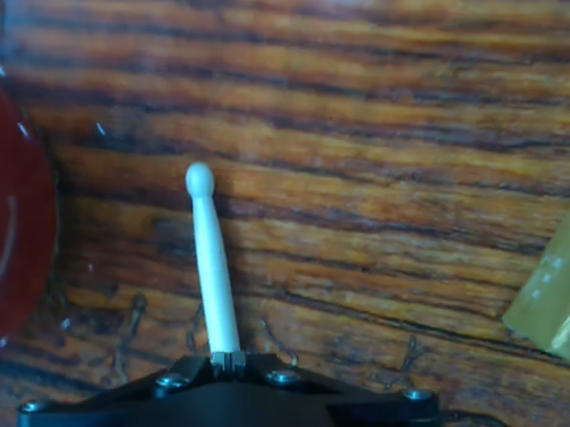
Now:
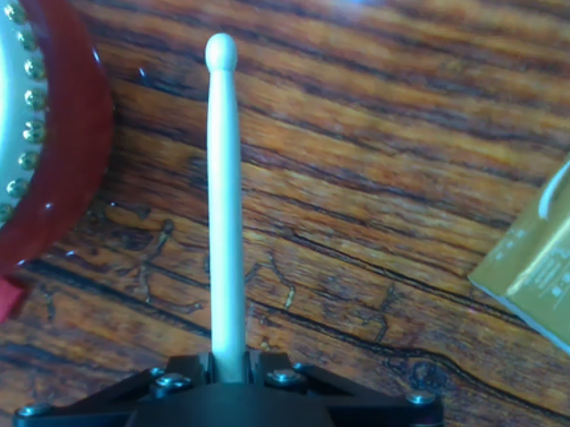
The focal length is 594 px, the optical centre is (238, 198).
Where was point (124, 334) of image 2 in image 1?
out of view
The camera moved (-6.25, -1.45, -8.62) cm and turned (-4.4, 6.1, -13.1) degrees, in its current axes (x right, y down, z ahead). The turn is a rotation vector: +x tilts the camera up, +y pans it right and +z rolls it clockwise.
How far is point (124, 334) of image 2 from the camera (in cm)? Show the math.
In image 1: out of view, so can't triangulate
Estimated depth ≈ 35.4 cm
